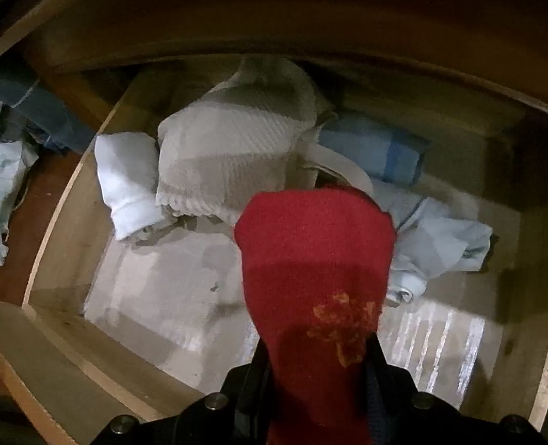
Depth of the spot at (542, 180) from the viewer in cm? 16.7
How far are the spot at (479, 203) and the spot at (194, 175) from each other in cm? 21.2
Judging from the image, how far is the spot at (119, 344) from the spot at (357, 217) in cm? 23.5
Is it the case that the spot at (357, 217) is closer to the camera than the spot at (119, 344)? Yes
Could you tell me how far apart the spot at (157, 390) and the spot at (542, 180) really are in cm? 30.4
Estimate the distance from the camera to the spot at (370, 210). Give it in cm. 10.9
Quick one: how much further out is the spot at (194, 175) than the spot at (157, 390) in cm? 4.2
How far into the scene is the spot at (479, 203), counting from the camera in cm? 20.7
